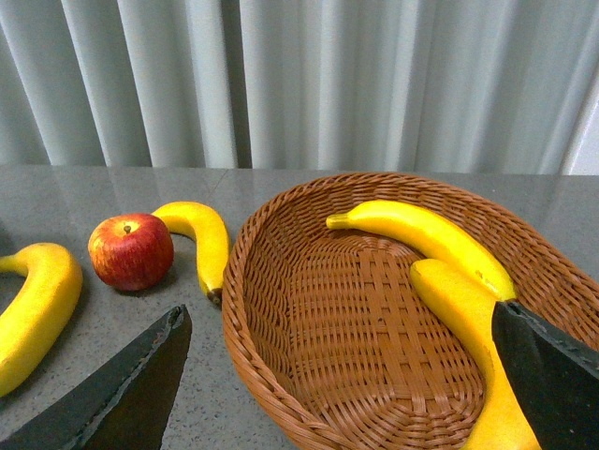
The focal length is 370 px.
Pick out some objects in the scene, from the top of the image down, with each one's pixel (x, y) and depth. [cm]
yellow banana: [197, 221], 40.5 cm
yellow banana: [434, 235], 35.3 cm
red apple: [131, 251], 33.0 cm
yellow banana: [49, 295], 30.0 cm
yellow banana: [465, 307], 27.0 cm
brown wicker basket: [329, 333], 29.2 cm

